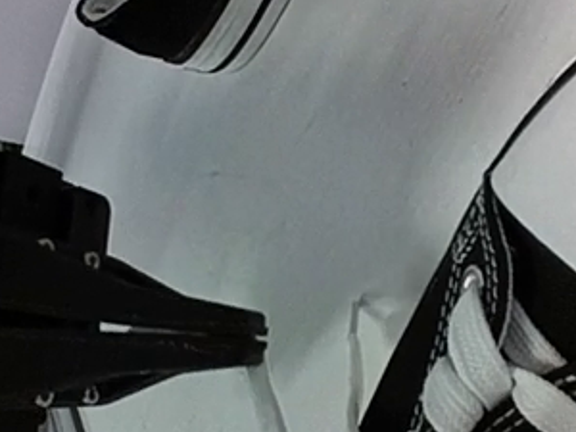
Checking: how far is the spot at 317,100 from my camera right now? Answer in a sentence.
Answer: Measured from the camera, the spot at 317,100 is 9.5 in away.
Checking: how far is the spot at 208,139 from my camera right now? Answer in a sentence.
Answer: Measured from the camera, the spot at 208,139 is 12.1 in away.
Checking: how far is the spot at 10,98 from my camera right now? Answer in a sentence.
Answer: Measured from the camera, the spot at 10,98 is 24.1 in away.
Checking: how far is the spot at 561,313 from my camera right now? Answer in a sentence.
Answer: Measured from the camera, the spot at 561,313 is 4.3 in away.
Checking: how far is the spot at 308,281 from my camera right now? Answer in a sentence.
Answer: Measured from the camera, the spot at 308,281 is 9.2 in away.
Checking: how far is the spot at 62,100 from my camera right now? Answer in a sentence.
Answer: Measured from the camera, the spot at 62,100 is 20.6 in away.
